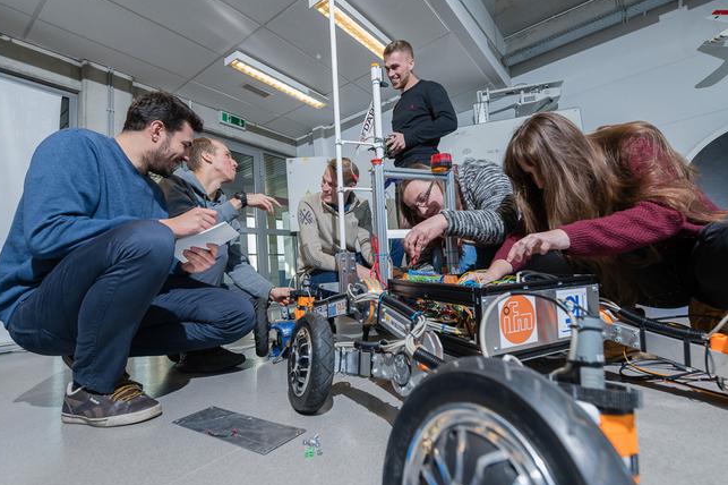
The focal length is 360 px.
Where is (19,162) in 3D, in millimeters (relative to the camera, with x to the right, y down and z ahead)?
(-2660, -616, 2745)

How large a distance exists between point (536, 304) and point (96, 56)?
4.13 meters

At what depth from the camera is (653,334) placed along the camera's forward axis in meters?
0.91

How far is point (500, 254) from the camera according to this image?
1405mm

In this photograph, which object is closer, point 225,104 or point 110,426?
point 110,426

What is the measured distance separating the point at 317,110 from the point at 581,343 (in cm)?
480

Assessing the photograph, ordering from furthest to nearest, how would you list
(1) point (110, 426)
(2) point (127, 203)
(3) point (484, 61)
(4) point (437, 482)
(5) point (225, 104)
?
(5) point (225, 104)
(3) point (484, 61)
(2) point (127, 203)
(1) point (110, 426)
(4) point (437, 482)

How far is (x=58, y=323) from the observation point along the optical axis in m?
1.01

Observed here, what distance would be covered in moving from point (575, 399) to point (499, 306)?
0.45 metres

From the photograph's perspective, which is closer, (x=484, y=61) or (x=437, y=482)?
(x=437, y=482)

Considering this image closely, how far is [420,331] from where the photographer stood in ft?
2.36

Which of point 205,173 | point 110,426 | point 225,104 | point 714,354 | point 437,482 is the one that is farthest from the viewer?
point 225,104

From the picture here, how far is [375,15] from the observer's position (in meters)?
3.00

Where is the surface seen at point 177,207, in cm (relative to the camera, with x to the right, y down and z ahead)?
(-83, -15, 158)

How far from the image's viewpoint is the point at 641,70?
319 centimetres

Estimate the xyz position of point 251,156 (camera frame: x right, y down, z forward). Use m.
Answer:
(-1.61, -1.22, 5.10)

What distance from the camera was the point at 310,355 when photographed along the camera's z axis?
2.88 ft

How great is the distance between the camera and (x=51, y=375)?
1.64m

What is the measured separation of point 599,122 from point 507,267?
3.13 metres

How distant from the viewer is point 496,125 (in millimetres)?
3592

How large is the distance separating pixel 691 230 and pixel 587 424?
3.46ft

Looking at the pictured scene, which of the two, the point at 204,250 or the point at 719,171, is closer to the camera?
the point at 204,250

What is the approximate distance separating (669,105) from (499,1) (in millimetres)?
1768
